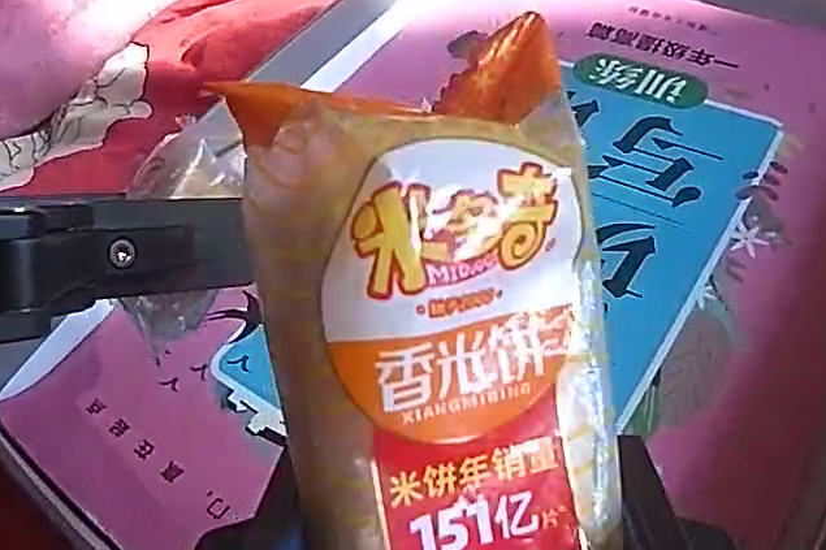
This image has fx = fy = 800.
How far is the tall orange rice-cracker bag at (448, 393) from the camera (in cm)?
9.7
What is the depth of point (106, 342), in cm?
24.0
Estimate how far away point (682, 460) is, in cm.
18.4
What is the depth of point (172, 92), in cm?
35.6
